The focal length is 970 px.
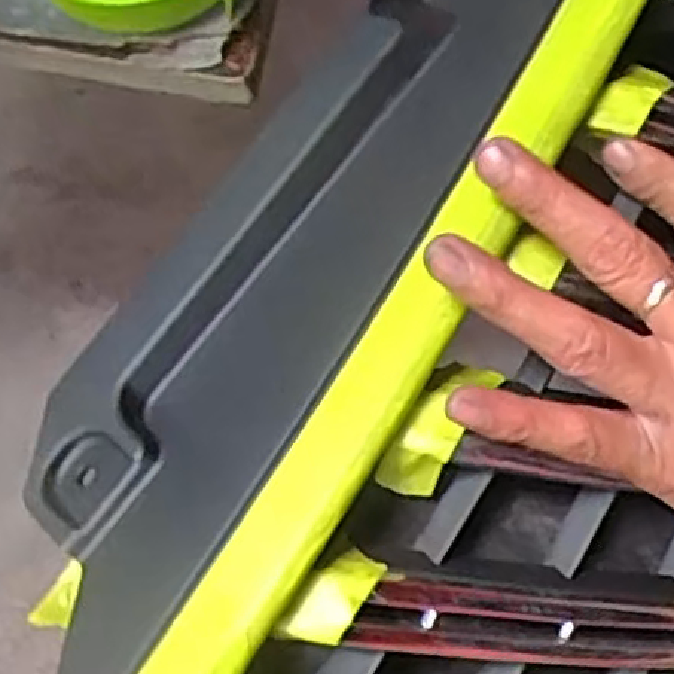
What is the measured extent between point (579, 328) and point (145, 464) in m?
0.142

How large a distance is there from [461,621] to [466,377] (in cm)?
7.4

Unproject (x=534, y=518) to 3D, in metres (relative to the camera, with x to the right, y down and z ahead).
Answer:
(0.064, 0.059, 0.304)

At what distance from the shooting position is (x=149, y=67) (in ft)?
1.346

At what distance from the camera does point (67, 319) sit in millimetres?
777

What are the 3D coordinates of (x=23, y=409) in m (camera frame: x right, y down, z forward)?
(-0.226, 0.056, 0.757)

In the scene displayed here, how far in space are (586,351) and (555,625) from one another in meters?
0.086

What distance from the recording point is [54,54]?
419 mm

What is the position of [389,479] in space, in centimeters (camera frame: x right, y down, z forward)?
(1.6, 4.3, 29.3)

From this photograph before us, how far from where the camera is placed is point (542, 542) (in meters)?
0.302

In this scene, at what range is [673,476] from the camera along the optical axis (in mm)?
271

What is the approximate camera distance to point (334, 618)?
269 mm

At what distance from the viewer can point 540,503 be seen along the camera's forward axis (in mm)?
306

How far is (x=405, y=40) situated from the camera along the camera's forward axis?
0.351 metres

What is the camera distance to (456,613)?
27.7 cm
